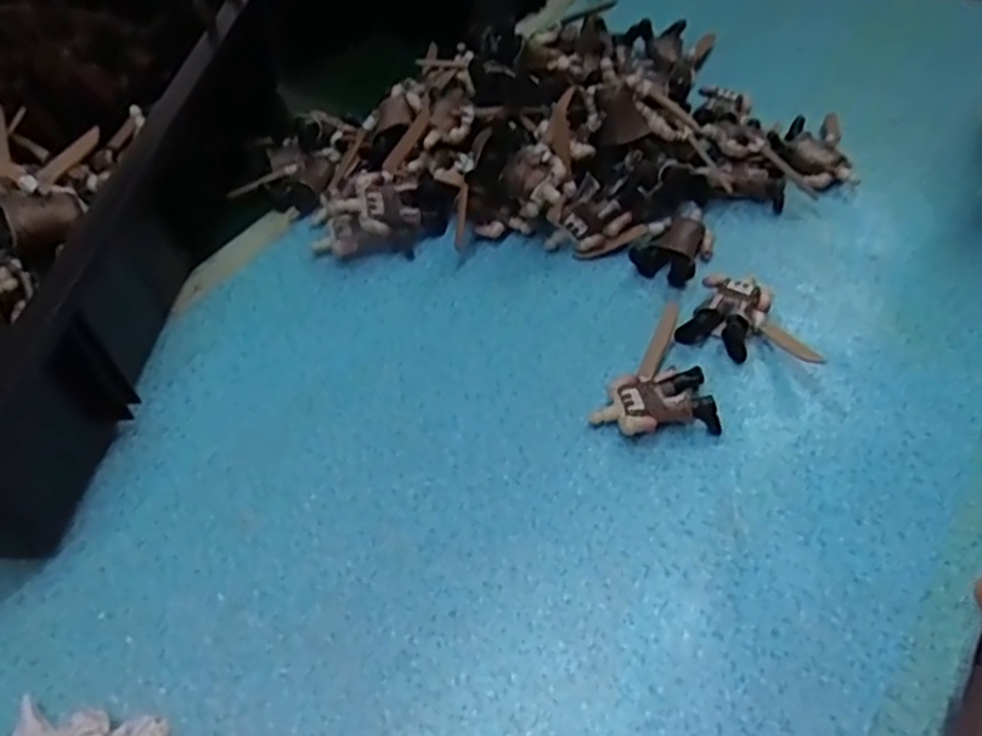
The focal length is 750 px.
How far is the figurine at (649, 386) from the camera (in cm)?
37.5
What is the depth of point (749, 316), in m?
0.381
